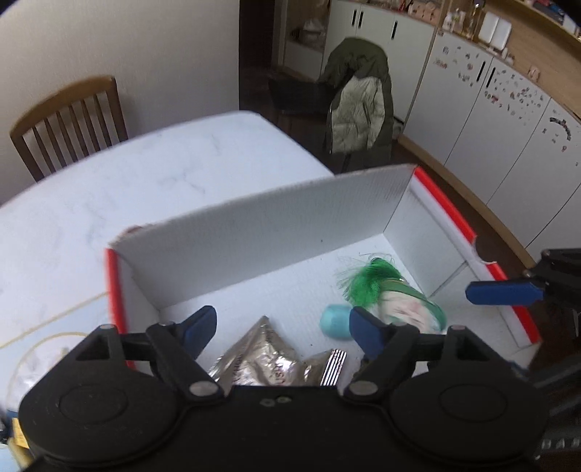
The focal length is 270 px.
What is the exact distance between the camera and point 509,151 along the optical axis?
109.8 cm

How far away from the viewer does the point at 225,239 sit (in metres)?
0.213

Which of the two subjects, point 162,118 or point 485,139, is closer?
point 162,118

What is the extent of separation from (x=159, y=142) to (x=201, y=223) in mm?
314

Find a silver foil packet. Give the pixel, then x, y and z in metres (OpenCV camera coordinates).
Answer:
(261, 359), at (-0.018, 0.085, 0.195)

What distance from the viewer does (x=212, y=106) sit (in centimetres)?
111.7

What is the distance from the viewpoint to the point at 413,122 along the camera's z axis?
1.622 metres

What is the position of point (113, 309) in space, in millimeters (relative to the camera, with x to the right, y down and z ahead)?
(-103, 36, 135)

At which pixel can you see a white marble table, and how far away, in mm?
(145, 182), 348 mm

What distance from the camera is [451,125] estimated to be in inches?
54.18

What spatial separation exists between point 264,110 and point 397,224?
2035 millimetres

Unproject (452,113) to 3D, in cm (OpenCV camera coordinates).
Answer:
(105.3, -85.4, 132.7)

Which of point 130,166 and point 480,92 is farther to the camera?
point 480,92

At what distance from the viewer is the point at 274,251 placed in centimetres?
25.6

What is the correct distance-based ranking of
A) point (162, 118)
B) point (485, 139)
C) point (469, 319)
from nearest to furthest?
point (469, 319) < point (162, 118) < point (485, 139)

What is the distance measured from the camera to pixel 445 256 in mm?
234

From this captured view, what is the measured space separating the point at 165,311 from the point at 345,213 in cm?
20.0

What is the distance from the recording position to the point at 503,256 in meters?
1.282

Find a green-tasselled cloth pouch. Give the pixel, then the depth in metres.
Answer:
[403,309], 0.217 metres

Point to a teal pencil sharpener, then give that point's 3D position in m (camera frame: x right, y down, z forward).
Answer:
(334,325), at (0.044, 0.070, 0.237)

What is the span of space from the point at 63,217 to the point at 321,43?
98.81 inches
